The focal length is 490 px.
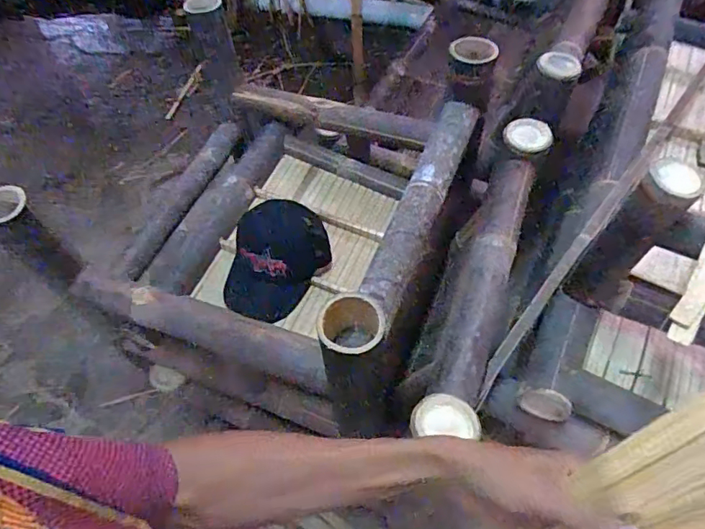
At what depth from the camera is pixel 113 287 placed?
2.658 ft

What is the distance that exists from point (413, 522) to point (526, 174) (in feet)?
2.086

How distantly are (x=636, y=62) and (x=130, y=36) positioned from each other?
1.187 meters

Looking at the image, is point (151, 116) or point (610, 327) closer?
point (610, 327)

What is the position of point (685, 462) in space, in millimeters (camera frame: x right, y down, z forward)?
(204, 121, 313)

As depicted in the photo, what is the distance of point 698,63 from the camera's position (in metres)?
1.322

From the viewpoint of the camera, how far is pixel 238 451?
39.0 cm

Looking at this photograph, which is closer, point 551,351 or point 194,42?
point 551,351

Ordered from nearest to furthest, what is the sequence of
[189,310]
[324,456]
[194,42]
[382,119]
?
[324,456]
[189,310]
[194,42]
[382,119]

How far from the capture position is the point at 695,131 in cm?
115.0

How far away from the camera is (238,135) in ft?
3.684

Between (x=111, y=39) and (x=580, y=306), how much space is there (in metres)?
1.037

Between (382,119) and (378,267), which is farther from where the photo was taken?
(382,119)

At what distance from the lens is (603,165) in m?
1.061

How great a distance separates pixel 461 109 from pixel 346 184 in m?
0.315

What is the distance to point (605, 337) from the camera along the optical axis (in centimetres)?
87.2

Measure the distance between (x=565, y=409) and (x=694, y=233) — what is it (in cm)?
31.5

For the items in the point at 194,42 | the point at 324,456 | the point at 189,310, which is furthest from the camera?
the point at 194,42

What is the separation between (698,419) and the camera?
305mm

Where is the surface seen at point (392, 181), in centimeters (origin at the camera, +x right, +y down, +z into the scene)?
(8.5, -18.1, 107.9)

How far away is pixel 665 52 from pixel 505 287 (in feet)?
3.151

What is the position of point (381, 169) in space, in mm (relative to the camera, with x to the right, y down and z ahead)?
(62, -210, 1098)

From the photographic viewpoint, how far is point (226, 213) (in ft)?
3.452
